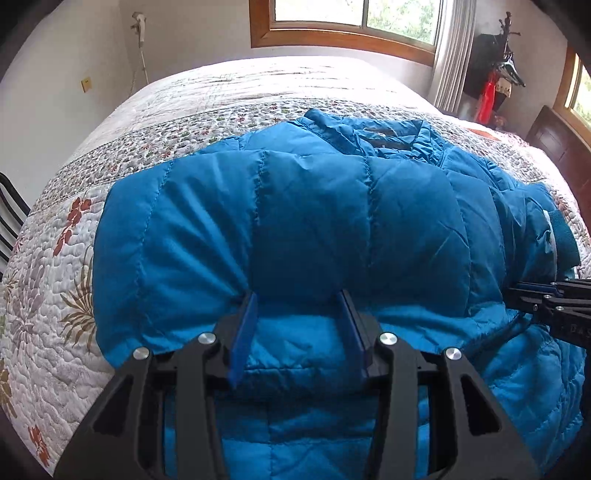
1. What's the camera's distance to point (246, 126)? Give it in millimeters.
Estimated at 284 mm.
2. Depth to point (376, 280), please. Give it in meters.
It's roughly 0.12 m from the lens.
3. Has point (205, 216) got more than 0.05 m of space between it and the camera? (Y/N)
Y
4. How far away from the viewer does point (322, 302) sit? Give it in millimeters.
It's roughly 117 mm from the lens.
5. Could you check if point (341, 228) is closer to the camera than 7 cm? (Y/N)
N
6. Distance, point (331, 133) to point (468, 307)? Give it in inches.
Just about 8 in.
